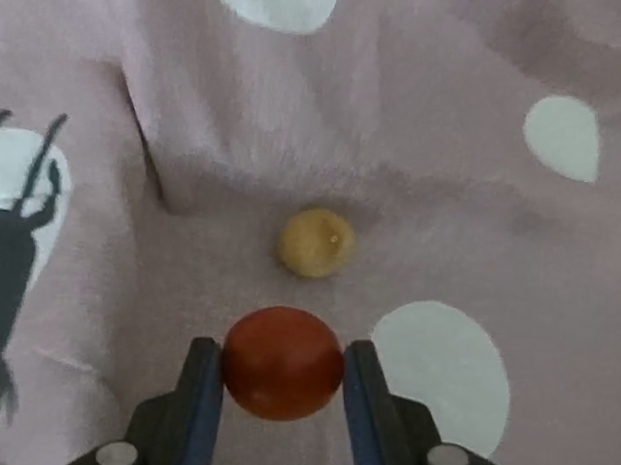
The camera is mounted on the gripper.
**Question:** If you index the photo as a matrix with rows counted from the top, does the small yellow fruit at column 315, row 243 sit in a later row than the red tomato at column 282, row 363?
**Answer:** no

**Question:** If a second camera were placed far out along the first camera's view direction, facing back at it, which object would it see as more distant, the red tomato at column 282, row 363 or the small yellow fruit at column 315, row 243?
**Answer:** the red tomato

